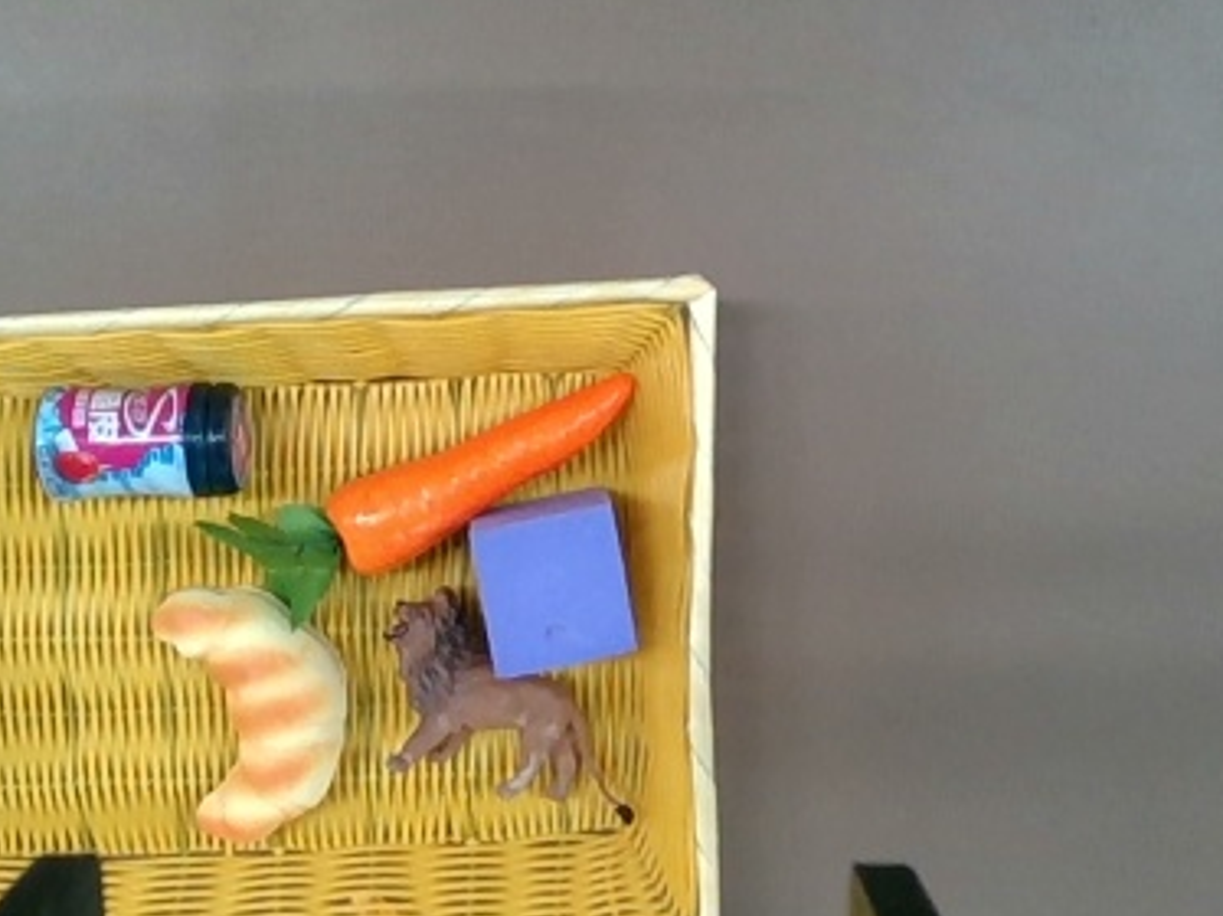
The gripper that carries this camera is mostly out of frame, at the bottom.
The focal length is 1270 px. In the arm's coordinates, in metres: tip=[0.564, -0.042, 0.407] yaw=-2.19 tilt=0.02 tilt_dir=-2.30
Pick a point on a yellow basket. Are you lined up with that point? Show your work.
Yellow basket: pixel (207, 315)
Going straight down, the gripper lands at: (520, 467)
Offset right in the image: about -0.119 m
Offset up in the image: about 0.067 m
Image right, in the arm's axes = (cos(yaw), sin(yaw)) = (cos(-2.19), sin(-2.19)) = (-0.580, -0.814)
Image up, in the arm's axes = (-sin(yaw), cos(yaw)) = (0.814, -0.580)
Move = offset right * image right + offset up * image up = -0.119 * (-0.580, -0.814) + 0.067 * (0.814, -0.580) = (0.124, 0.058) m
New position = tip + move = (0.564, -0.042) + (0.124, 0.058) = (0.688, 0.016) m
Distance to move = sqrt(0.124^2 + 0.058^2) = 0.137 m
Lined up (within 0.02 m)? 0.137 >= 0.02, so no
